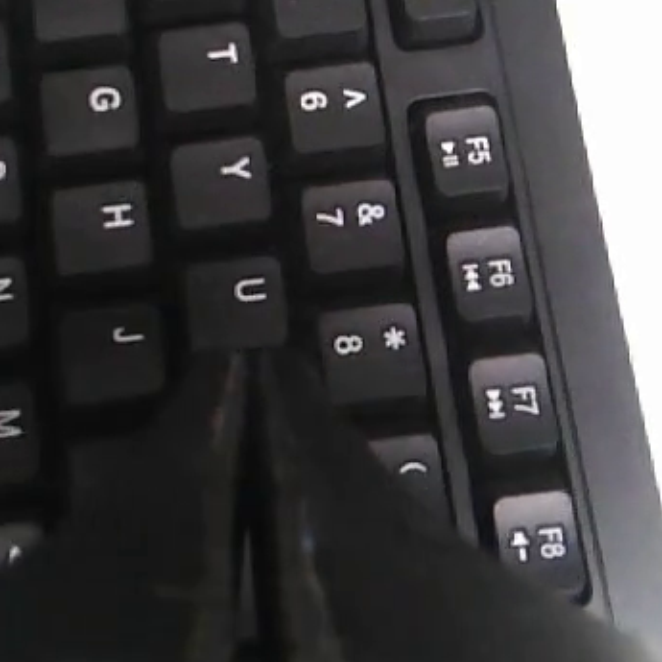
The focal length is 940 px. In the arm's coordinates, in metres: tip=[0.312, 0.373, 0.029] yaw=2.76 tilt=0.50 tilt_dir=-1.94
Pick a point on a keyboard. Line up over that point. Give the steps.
Keyboard: pixel (89, 83)
Going straight down, the gripper lands at: (247, 455)
Gap right in the image: about -0.026 m
Gap up in the image: about 0.055 m
Image right, in the arm's axes = (cos(yaw), sin(yaw)) = (cos(2.76), sin(2.76)) = (-0.928, 0.372)
Image up, in the arm's axes = (-sin(yaw), cos(yaw)) = (-0.372, -0.928)
Move = gap right * image right + gap up * image up = -0.026 * (-0.928, 0.372) + 0.055 * (-0.372, -0.928) = (0.004, -0.061) m
New position = tip + move = (0.312, 0.373) + (0.004, -0.061) = (0.316, 0.312) m
Distance to move = sqrt(0.004^2 + (-0.061)^2) = 0.061 m
Lined up before moving (within 0.02 m)? 0.061 >= 0.02, so no
